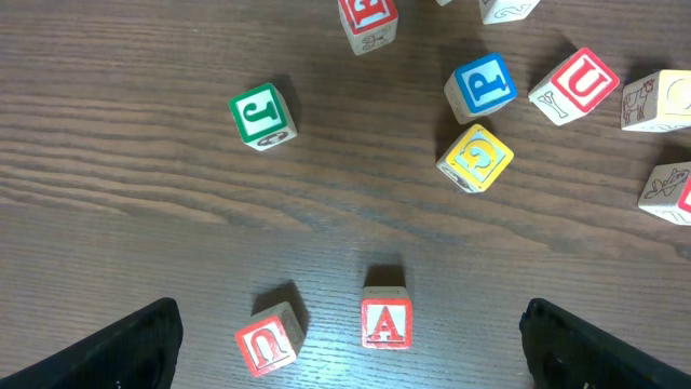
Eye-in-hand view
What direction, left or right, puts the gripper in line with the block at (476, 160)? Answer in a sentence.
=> From the hand's current position, the block at (476, 160) is to the right.
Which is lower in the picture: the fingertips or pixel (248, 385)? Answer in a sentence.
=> In the picture, pixel (248, 385) appears lower than the fingertips.
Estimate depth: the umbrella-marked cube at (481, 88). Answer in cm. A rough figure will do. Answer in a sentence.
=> In this image, the depth of the umbrella-marked cube at (481, 88) is roughly 21 centimetres.
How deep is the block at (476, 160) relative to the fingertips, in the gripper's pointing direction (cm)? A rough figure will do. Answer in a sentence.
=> In the gripper's forward direction, the gap from the tips to the block at (476, 160) measures 12 centimetres.
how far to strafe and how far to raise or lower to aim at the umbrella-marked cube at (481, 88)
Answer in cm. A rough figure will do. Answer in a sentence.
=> The gripper is lined up with the umbrella-marked cube at (481, 88) once it moves 8 centimetres to the right and 4 centimetres up.
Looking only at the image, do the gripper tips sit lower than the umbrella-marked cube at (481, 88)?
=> Yes.
